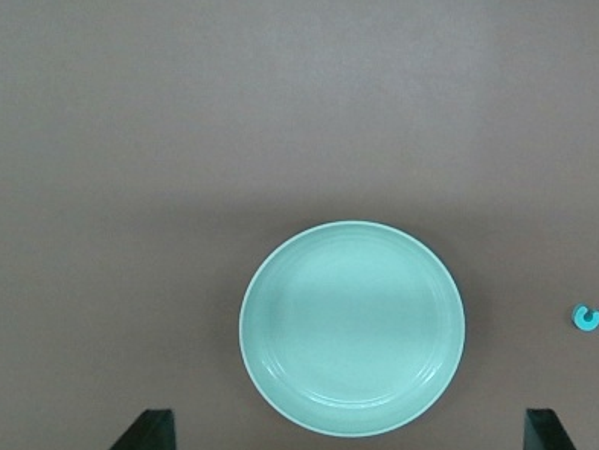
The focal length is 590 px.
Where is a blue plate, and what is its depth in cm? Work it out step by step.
Position in the image: (351, 325)
Edge pixels: (240, 328), (464, 328)
Span in pixels = 464 - 240 = 224 px
Physical span ≈ 19.7 cm
Depth = focal length · physical span / span in pixels = 590 · 19.7 / 224 = 51.9 cm
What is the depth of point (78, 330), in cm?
53.0
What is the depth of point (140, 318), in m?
0.531
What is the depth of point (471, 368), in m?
0.552
